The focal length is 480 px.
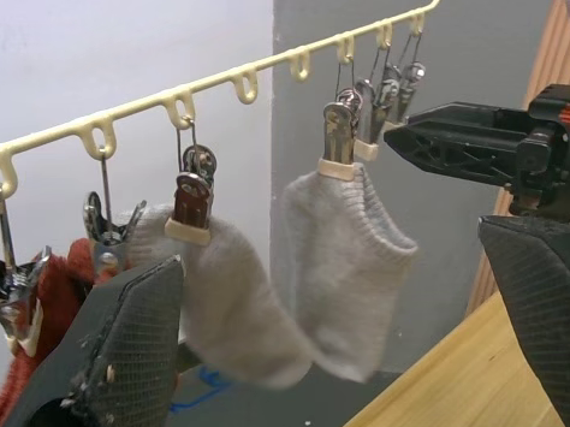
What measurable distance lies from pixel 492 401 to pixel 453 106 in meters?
0.286

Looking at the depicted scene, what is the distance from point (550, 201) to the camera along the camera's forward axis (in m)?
0.199

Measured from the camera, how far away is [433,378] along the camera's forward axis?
0.416m

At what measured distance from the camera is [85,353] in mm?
67

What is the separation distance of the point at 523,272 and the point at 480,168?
0.134 m

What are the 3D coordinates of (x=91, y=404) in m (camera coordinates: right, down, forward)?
(-0.026, 0.025, 0.062)

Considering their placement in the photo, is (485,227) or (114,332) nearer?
(114,332)

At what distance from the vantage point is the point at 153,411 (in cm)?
8.2

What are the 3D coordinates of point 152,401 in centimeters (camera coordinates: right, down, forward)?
(-2.3, 3.3, 8.2)

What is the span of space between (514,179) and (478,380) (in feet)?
0.925

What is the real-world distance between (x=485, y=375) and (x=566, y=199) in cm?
28.1

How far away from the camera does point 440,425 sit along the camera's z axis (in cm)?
37.4

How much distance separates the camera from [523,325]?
0.090m

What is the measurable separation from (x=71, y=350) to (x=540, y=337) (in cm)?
7.7

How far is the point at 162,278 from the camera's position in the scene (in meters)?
0.097

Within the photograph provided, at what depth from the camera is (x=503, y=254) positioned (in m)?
0.099

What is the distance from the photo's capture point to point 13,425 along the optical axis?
60mm

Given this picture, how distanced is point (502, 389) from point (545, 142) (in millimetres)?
298

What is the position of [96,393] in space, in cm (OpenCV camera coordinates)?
(-2.5, 2.4, 6.3)
